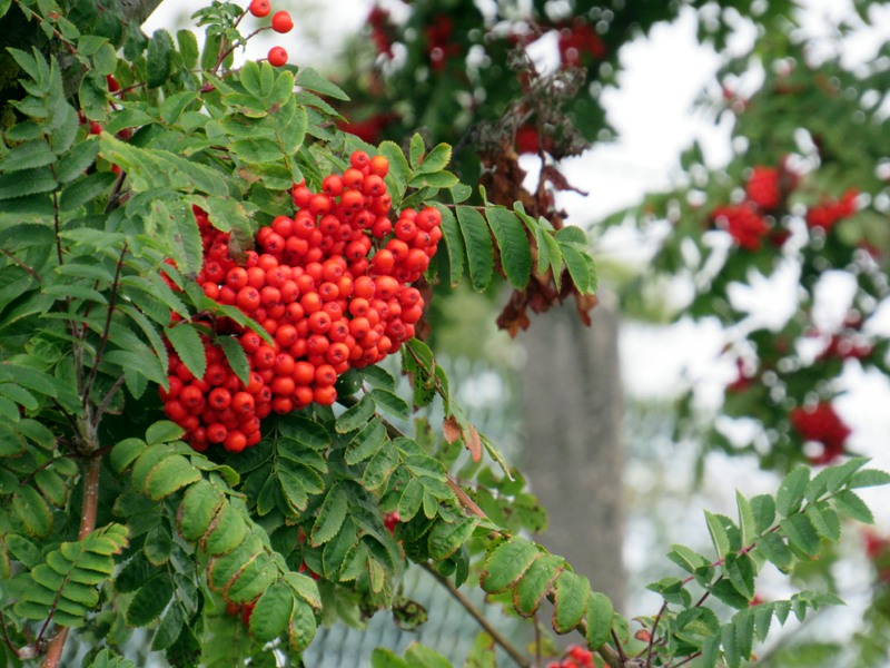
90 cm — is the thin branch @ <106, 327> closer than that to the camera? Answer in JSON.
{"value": true}
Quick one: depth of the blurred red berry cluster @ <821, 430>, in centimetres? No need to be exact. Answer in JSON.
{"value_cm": 145}
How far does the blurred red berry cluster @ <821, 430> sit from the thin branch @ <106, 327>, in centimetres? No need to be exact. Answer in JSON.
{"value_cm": 114}
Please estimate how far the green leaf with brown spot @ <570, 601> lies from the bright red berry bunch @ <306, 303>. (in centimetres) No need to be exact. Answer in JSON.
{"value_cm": 17}
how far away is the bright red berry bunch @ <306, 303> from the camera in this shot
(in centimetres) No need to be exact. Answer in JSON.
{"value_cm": 51}
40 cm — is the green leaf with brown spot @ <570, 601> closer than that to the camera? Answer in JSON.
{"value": false}
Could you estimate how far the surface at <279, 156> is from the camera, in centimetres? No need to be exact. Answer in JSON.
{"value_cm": 52}
